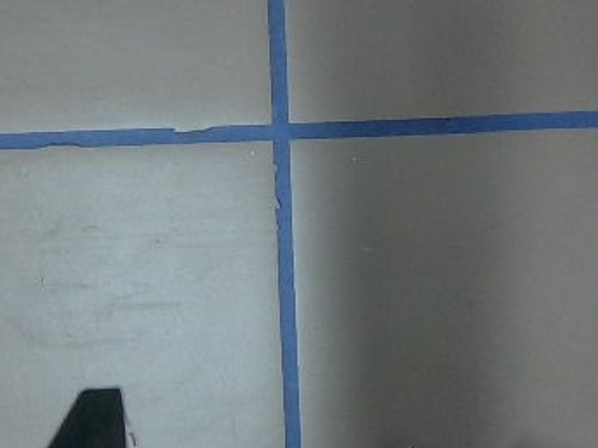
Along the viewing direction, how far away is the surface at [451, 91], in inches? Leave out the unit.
18.8
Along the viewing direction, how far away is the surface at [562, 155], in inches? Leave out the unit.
19.0
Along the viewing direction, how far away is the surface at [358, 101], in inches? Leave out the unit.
18.8
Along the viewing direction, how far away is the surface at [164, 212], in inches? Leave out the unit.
19.4
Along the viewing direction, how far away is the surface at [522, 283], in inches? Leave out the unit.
19.6
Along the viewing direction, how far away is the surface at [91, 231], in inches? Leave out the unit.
19.5
